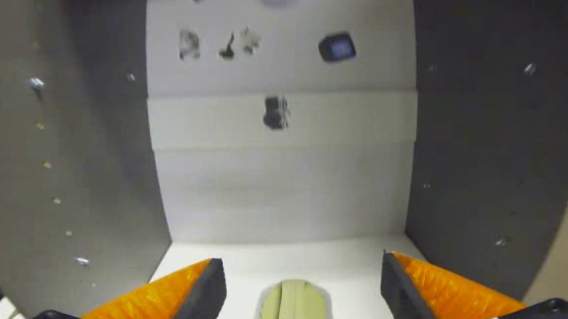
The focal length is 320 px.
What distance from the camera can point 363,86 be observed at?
371 millimetres

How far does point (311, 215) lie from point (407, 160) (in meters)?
0.151

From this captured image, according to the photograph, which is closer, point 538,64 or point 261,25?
point 538,64

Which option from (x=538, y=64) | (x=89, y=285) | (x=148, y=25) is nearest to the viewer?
(x=538, y=64)

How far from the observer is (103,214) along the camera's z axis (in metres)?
0.271

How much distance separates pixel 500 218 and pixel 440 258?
0.131 metres

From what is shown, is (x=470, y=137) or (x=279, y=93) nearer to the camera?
(x=470, y=137)

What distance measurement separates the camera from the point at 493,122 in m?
0.230

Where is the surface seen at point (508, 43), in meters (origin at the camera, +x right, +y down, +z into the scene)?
(0.172, -0.098, 0.189)

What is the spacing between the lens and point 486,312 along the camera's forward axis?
0.276 ft

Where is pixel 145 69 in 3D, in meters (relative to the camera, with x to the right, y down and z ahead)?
(-0.173, -0.123, 0.359)

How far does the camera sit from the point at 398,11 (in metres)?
0.339

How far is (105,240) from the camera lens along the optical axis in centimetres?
26.8

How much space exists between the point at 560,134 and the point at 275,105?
0.297 metres

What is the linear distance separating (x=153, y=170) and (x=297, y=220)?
20.2cm

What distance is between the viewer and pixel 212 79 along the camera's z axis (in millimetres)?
367

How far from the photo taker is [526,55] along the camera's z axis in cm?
17.3

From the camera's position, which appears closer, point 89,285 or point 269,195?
point 89,285

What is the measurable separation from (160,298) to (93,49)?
0.259 metres

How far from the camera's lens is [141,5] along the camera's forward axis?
0.324 meters

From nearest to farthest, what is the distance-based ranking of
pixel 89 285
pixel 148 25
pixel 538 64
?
pixel 538 64 → pixel 89 285 → pixel 148 25

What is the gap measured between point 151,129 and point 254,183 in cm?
15.3

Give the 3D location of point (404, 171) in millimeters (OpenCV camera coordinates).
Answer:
(158, 21, 406)
